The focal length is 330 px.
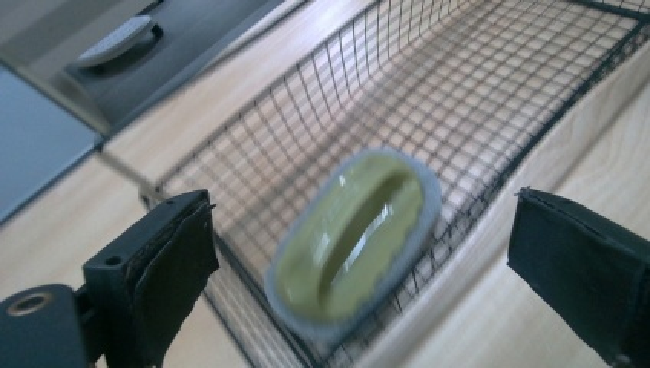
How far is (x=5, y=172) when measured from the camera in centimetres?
106.6

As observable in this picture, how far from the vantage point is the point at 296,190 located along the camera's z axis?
0.265 meters

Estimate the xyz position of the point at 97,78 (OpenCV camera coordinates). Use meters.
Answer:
(-1.087, -0.502, 1.573)

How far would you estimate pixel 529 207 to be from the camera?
0.085 meters

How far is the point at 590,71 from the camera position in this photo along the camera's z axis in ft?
0.820

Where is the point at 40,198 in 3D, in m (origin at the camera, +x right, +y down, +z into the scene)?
(-0.297, 0.015, 0.345)

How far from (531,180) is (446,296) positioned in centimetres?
9.8

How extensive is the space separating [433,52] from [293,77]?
13.4 cm

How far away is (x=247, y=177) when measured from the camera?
0.934 ft

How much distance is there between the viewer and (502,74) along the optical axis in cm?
26.9

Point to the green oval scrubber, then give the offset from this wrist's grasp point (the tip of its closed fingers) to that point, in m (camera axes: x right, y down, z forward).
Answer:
(353, 233), offset (0.006, 0.021, 0.076)

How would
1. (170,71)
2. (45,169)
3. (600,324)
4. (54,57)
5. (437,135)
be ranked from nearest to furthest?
(600,324)
(437,135)
(54,57)
(45,169)
(170,71)

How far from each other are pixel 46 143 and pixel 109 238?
112.2cm

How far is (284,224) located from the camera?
9.98 inches

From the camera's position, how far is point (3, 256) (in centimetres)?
31.9

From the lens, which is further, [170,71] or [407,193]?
[170,71]

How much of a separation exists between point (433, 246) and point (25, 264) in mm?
361

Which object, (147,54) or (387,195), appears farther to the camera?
(147,54)
